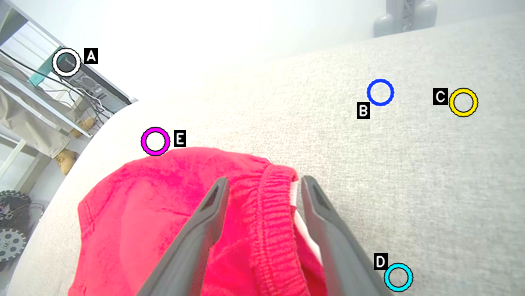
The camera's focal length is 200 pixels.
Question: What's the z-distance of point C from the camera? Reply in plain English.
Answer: The distance between the lens and point C is 129 millimeters.

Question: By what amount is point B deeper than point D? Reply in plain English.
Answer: The difference in camera distance, point B minus point D, is 64 millimeters.

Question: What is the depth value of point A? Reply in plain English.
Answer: Point A is at a depth of 1080 millimeters.

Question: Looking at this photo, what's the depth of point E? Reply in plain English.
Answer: The camera sees point E at a depth of 289 millimeters.

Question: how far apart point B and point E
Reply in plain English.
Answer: The distance separating point B and point E is roughly 281 millimeters.

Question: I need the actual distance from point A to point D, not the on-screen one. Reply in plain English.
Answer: Point A and point D sit about 1640 millimeters from each other.

